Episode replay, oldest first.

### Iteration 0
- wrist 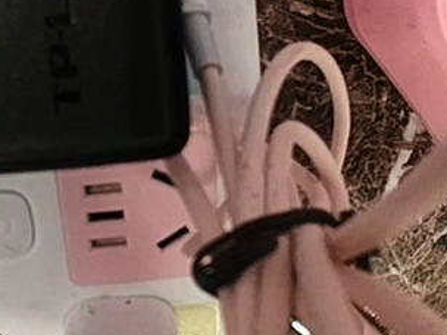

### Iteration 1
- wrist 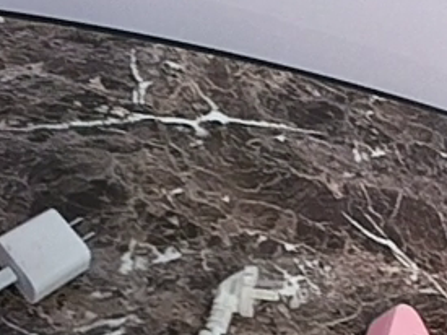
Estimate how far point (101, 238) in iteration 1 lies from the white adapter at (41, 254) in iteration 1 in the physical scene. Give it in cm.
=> 5.8 cm
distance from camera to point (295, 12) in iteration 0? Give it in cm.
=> 13.4 cm
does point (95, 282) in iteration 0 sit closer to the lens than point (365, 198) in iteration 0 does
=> yes
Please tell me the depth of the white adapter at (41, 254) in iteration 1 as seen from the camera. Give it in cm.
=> 30.4 cm
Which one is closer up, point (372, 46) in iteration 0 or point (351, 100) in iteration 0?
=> point (372, 46) in iteration 0
